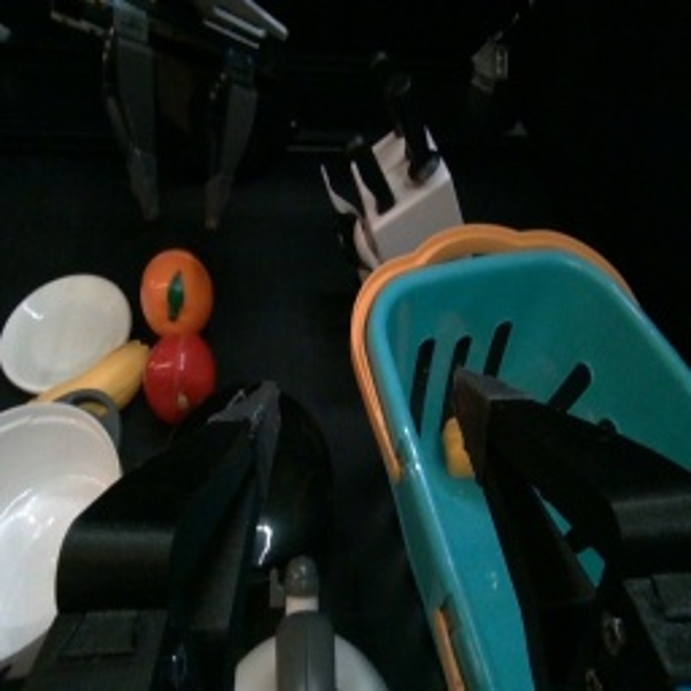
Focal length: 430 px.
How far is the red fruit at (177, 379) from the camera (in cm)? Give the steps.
Physical span: about 5.1 cm
Endpoints: (144, 379), (214, 379)
Span in the image = 214 - 144 = 70 px
Distance = focal length * physical span / span in the image = 430 * 5.1 / 70 = 31.3 cm
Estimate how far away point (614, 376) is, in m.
0.28
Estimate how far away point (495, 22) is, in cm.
64.9
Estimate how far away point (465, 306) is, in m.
0.29
